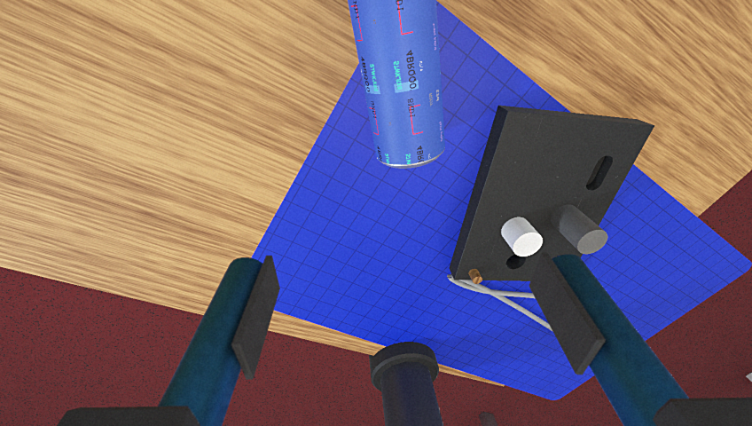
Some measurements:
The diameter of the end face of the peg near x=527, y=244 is 0.03 meters.
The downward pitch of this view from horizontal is 58°.
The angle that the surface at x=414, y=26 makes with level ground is 17°.
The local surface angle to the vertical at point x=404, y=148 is 74°.
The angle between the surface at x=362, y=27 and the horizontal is 55°.
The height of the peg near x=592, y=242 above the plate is 0.04 meters.
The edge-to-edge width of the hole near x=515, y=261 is 0.02 meters.
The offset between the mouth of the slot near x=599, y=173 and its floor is 0.01 meters.
